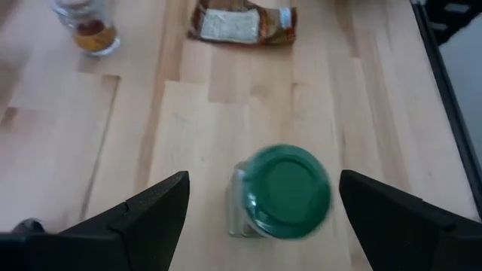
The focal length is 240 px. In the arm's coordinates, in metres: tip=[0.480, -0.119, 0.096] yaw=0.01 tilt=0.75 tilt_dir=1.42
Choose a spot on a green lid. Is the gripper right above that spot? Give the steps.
Green lid: pixel (290, 192)
Going straight down, the gripper lands at: (264, 181)
Offset right in the image ≈ 0.012 m
Offset up in the image ≈ -0.005 m
Image right, in the arm's axes = (cos(yaw), sin(yaw)) = (cos(0.01), sin(0.01)) = (1.000, 0.010)
Image up, in the arm's axes = (-sin(yaw), cos(yaw)) = (-0.010, 1.000)
Move = offset right · image right + offset up · image up = 0.012 · (1.000, 0.010) + (-0.005) · (-0.010, 1.000) = (0.012, -0.005) m
Goal = tip + move = (0.480, -0.119) + (0.012, -0.005) = (0.492, -0.124) m
Distance to move = √(0.012² + (-0.005)²) = 0.013 m
Lined up (within 0.02 m)? 0.013 < 0.02, so yes
